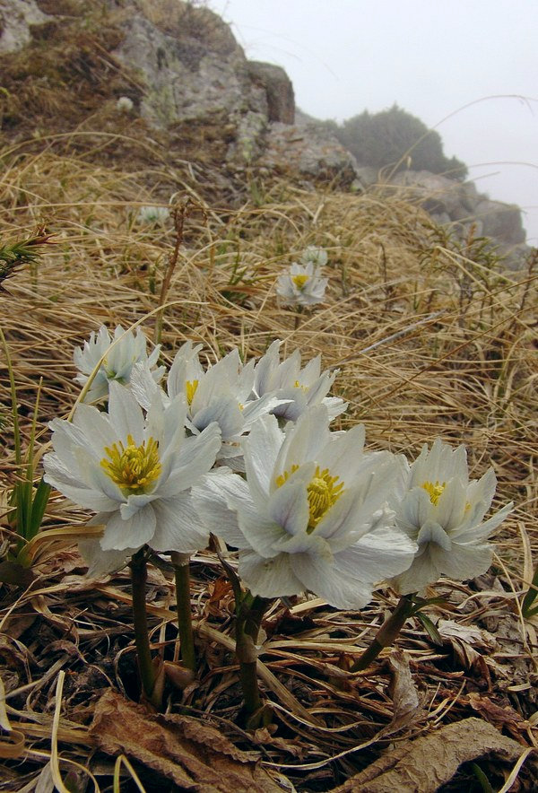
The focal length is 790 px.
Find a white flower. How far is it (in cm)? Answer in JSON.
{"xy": [308, 511], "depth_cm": 20.0}
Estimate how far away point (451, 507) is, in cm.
23.8
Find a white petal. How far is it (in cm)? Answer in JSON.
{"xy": [262, 456], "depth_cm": 21.9}
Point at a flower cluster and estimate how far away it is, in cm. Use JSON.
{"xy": [260, 476], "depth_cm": 21.4}
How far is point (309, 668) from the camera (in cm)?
28.4
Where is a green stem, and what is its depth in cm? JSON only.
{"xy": [142, 628], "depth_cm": 23.4}
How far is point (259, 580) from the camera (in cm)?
20.5
